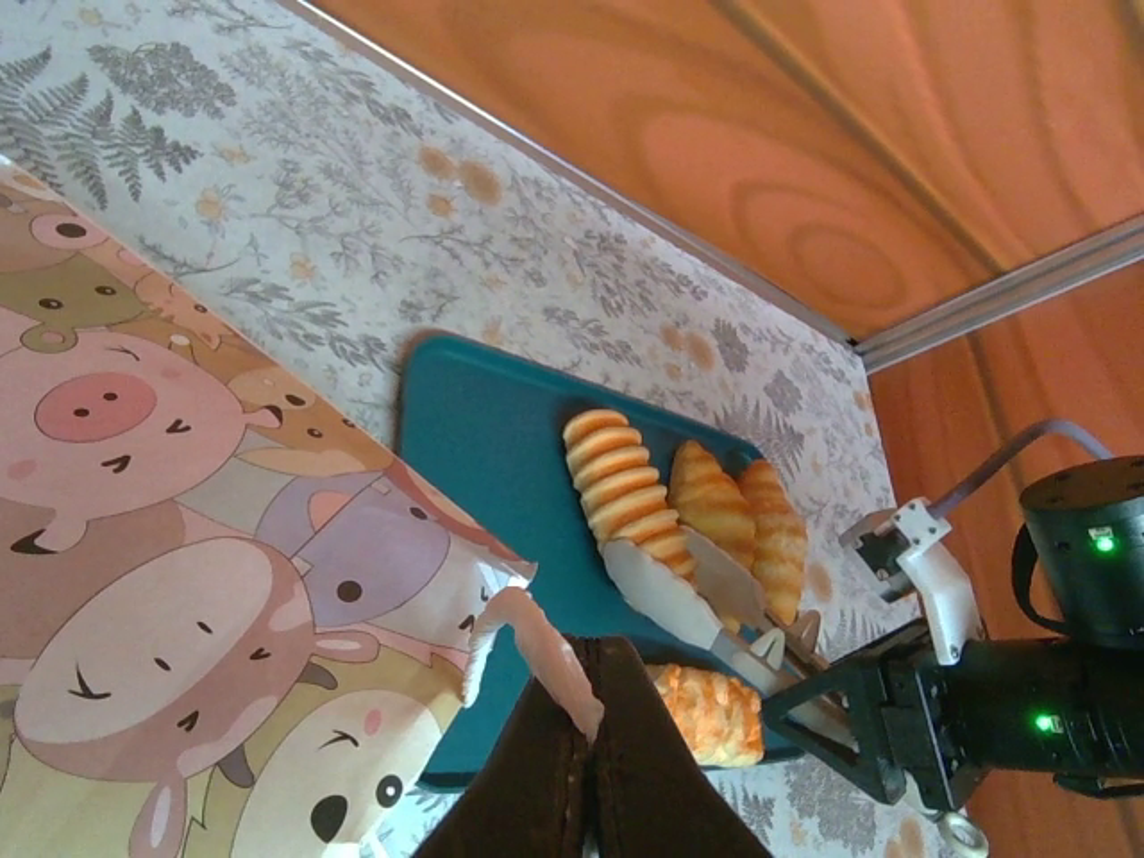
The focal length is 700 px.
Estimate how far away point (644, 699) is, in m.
0.072
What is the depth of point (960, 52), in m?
0.585
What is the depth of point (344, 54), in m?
0.503
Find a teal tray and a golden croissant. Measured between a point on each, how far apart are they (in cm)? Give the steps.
Teal tray: at (487, 412), depth ~ 46.8 cm
Golden croissant: at (712, 706), depth ~ 44.3 cm
Gap across the image ~ 23.9 cm
Depth gap = 46.8 - 44.3 = 2.5 cm
Distance = sqrt(gap across the image**2 + depth gap**2) = sqrt(23.9**2 + 2.5**2) = 24.0 cm
